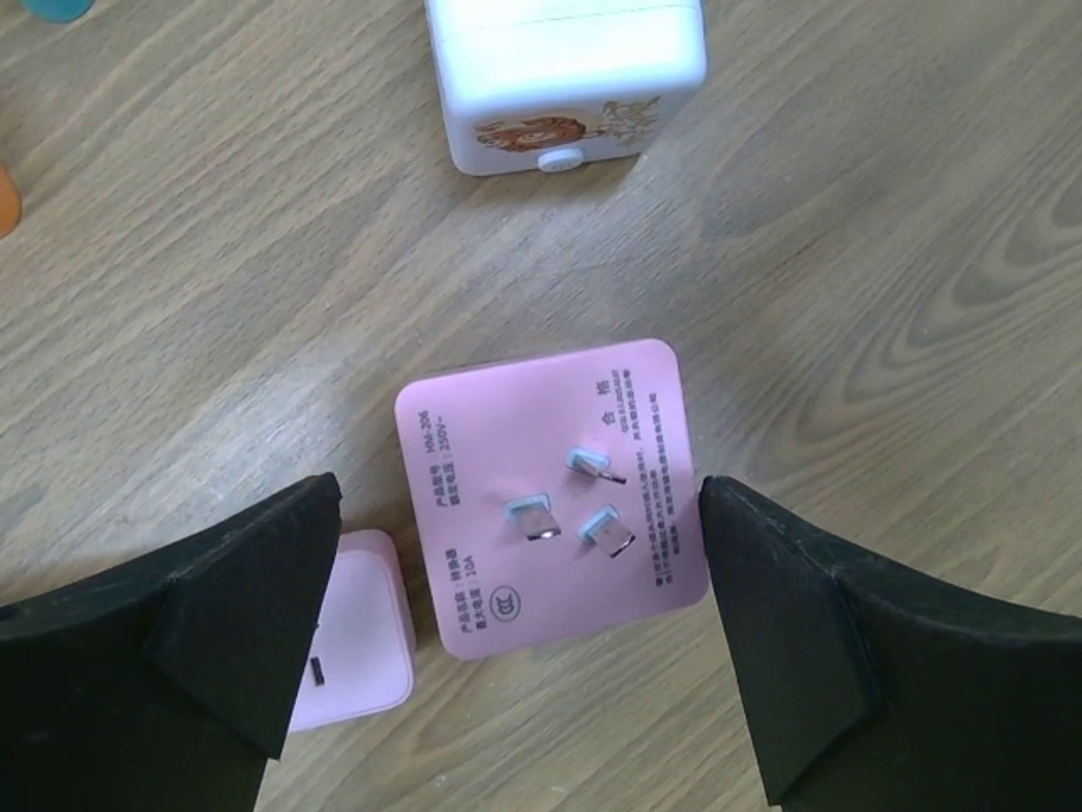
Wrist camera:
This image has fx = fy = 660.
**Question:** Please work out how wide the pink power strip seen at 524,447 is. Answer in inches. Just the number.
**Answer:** 2.3

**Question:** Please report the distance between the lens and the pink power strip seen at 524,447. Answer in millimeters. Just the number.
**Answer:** 136

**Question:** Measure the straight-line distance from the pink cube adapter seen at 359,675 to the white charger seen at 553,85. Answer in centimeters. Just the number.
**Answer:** 14.8

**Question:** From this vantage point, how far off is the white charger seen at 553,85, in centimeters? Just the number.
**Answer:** 13.4

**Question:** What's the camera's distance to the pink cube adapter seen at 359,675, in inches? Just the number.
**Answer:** 6.7

